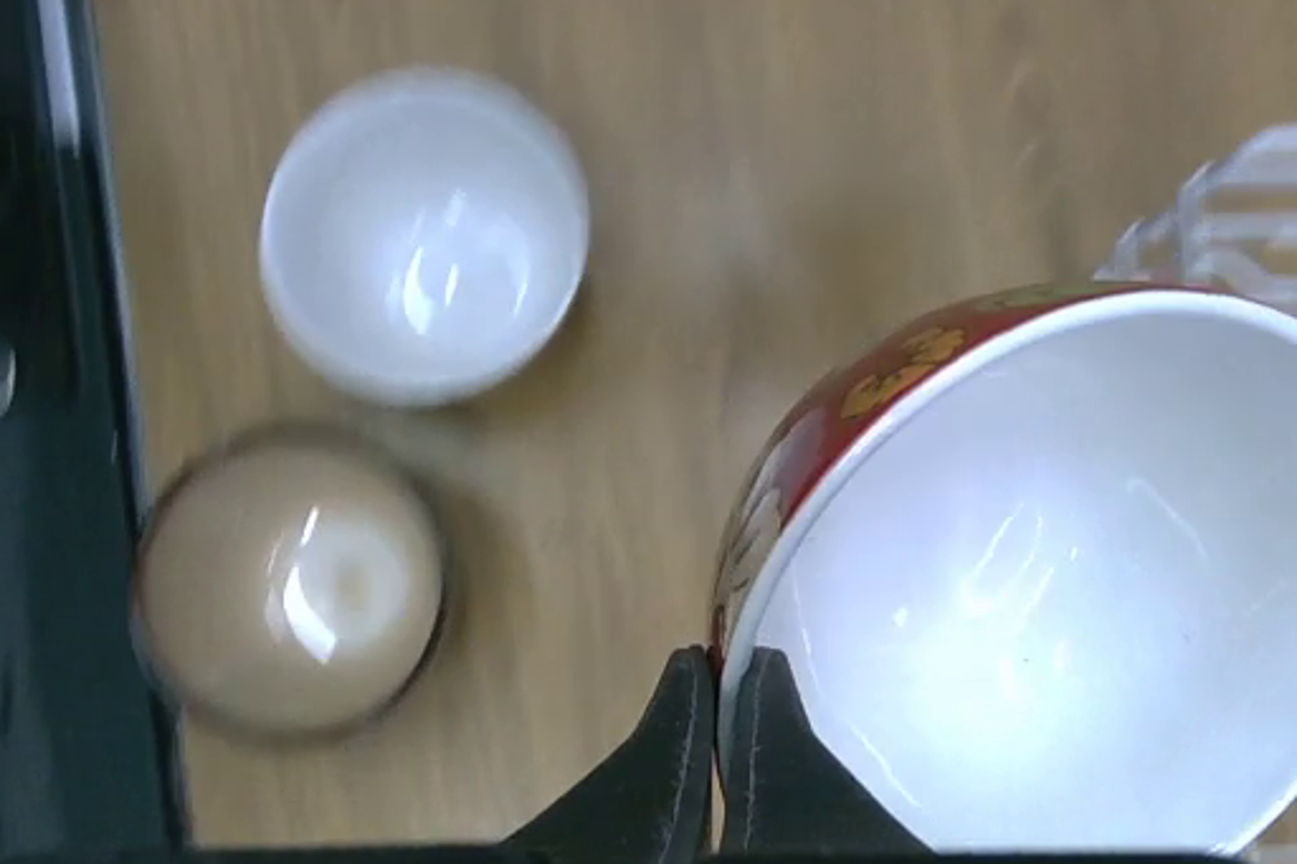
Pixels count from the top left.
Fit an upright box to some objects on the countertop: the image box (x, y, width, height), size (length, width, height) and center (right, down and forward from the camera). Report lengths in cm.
brown bowl: [132, 423, 319, 317], [11.6, 10.2, 5.8], [-13.0, 6.1, 39.8] cm
white bowl: [261, 68, 329, 337], [14.4, 11.0, 7.0], [-7.6, -7.7, 41.2] cm

